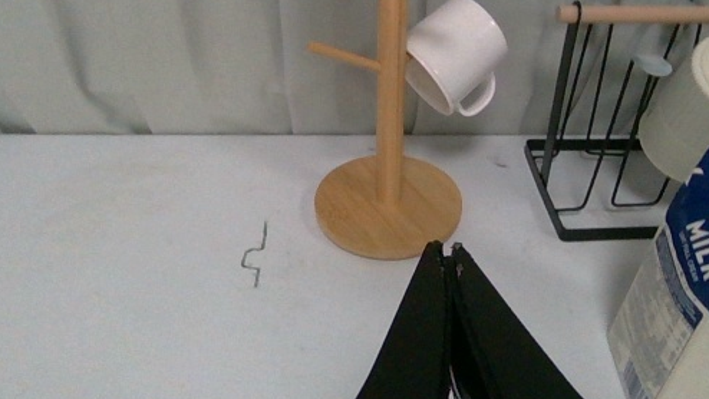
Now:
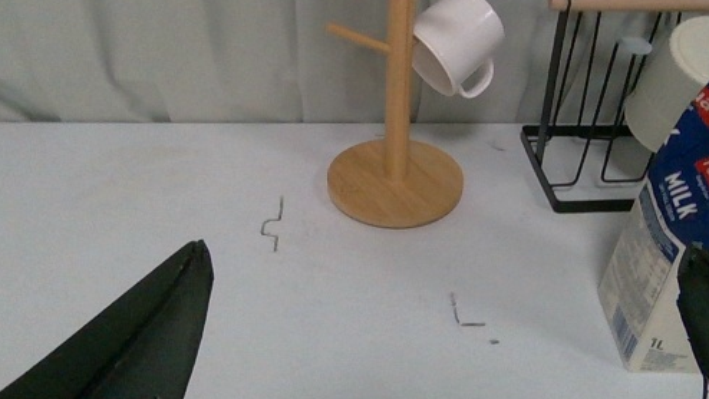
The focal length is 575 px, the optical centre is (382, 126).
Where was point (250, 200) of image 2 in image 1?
[231, 225]
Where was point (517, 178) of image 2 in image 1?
[520, 200]
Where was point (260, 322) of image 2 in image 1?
[235, 372]
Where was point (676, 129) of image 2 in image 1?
[699, 169]
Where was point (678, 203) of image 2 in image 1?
[701, 259]
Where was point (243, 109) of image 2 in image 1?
[227, 122]
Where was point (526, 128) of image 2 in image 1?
[530, 142]
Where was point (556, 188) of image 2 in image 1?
[562, 213]
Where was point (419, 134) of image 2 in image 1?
[415, 148]
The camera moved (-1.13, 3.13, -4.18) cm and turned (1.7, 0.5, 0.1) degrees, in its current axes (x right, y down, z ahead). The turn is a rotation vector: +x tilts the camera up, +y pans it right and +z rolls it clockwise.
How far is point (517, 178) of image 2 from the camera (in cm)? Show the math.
Same point in image 1: (520, 200)
Lens distortion: small
With the camera's turn undone = (520, 200) rotated by (-1.7, -0.5, -0.1) degrees = (515, 217)
Disparity in y = 217 - 178 = 39 px
Pixels from centre = 217 - 126 = 91 px
Depth = (focal length × move down - pixels from centre × move ahead) / disparity = (575 × 3.13 - 91 × (-4.18)) / 39 = (1799.75 - (-380.38)) / 39 = 2180.13 / 39 = 55.9 cm
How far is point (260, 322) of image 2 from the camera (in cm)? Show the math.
Same point in image 1: (235, 372)
Lens distortion: small
With the camera's turn undone = (235, 372) rotated by (-1.7, -0.5, -0.1) degrees = (228, 393)
Disparity in y = 393 - 322 = 71 px
Pixels from centre = 393 - 126 = 267 px
Depth = (focal length × move down - pixels from centre × move ahead) / disparity = (575 × 3.13 - 267 × (-4.18)) / 71 = (1799.75 - (-1116.06)) / 71 = 2915.81 / 71 = 41.1 cm
